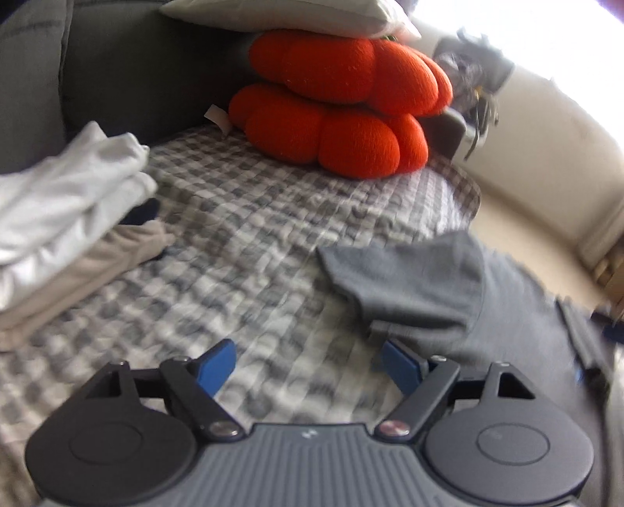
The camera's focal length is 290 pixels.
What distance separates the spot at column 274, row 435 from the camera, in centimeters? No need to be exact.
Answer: 6
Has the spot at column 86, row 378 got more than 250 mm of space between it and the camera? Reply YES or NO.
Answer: NO
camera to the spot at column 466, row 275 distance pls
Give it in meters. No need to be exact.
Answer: 0.28
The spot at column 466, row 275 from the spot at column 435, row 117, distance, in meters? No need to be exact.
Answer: 0.48
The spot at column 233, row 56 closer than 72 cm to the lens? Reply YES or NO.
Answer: YES
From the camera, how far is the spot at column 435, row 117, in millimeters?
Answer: 562
